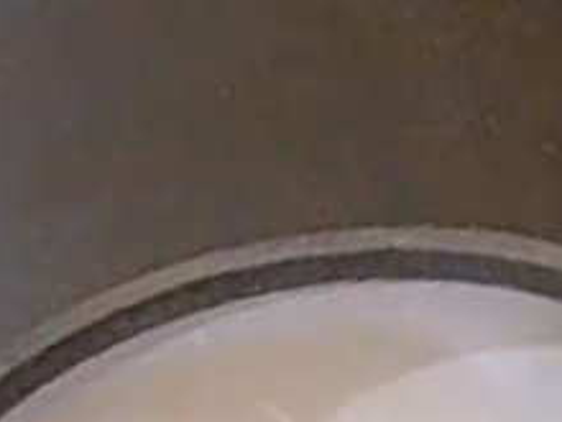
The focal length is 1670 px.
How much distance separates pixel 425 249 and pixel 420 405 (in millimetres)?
86

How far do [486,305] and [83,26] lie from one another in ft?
1.442

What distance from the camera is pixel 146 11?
103.9cm

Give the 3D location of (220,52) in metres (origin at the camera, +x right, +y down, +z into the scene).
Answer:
(-0.038, -0.100, 1.071)

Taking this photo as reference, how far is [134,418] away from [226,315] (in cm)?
6.7

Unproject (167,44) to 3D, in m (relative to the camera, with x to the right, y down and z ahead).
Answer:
(-0.070, -0.104, 1.059)

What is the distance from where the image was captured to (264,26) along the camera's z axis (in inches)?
42.44

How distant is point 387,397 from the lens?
0.707 metres

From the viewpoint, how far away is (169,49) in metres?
1.062

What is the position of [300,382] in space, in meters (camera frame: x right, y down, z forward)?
(0.008, 0.072, 0.705)

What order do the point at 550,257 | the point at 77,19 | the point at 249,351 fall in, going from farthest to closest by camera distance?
the point at 77,19
the point at 249,351
the point at 550,257

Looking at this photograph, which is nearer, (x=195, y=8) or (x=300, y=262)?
(x=300, y=262)

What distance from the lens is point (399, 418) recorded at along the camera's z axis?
71.5 cm

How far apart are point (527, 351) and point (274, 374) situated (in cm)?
10.6

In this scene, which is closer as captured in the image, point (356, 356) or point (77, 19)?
point (356, 356)

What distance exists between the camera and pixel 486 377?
698 millimetres

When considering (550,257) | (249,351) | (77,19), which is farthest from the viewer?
(77,19)

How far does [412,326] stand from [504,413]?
6.3 centimetres

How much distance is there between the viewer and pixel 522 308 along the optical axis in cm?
67.0

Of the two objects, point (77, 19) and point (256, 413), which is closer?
point (256, 413)

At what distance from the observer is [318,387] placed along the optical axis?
70.7 centimetres

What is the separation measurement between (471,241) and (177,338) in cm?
12.8

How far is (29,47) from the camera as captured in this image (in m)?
1.028
